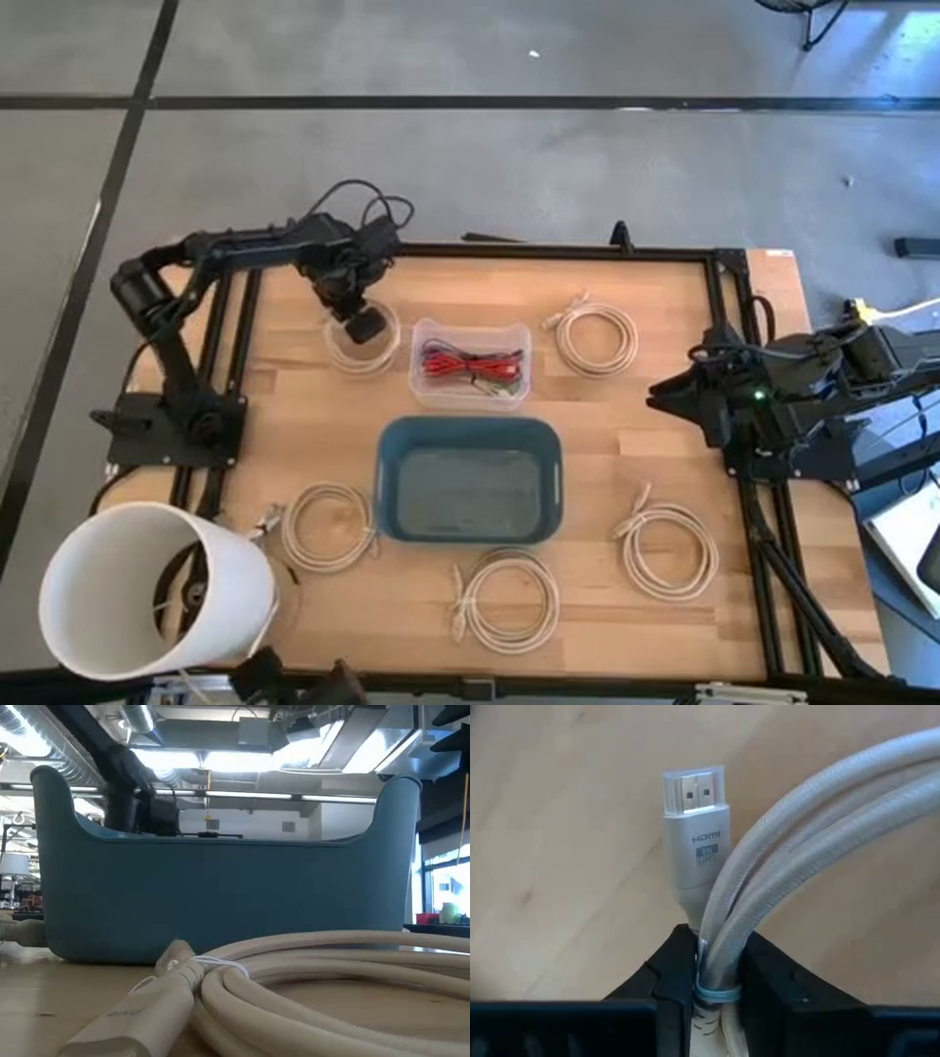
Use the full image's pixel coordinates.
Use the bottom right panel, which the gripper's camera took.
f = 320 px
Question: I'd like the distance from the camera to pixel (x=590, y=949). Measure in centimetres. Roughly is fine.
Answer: It's roughly 15 cm from the lens.

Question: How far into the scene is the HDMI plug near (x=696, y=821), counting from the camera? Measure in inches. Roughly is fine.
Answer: About 4 in from the camera.

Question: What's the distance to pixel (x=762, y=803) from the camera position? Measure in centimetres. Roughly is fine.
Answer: Roughly 12 cm.

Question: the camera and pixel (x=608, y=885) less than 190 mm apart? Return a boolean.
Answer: true

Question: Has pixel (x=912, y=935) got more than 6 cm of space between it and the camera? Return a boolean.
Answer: true

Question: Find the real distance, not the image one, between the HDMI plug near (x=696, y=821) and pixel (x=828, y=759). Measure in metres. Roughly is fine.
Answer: Looks like 0.05 m.

